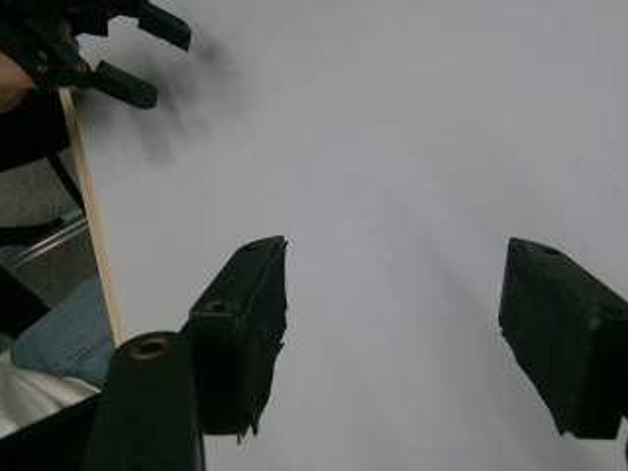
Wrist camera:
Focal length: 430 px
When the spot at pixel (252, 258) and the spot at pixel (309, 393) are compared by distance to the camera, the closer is the spot at pixel (252, 258).
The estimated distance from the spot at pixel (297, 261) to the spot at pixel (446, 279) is 3.6 in.
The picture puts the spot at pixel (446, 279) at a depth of 9.3 in.
